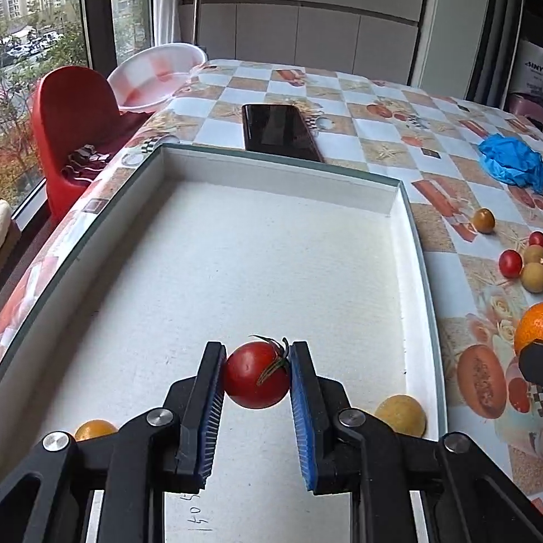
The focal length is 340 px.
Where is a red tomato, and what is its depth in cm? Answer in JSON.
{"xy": [249, 382], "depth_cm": 10.5}
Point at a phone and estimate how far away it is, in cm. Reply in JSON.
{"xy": [274, 128], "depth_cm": 37.2}
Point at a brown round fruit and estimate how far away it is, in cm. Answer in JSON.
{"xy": [400, 412], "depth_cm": 13.8}
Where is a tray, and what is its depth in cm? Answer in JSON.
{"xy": [227, 246], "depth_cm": 24.1}
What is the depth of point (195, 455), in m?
0.070
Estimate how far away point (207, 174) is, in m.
0.292
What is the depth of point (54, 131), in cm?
71.5
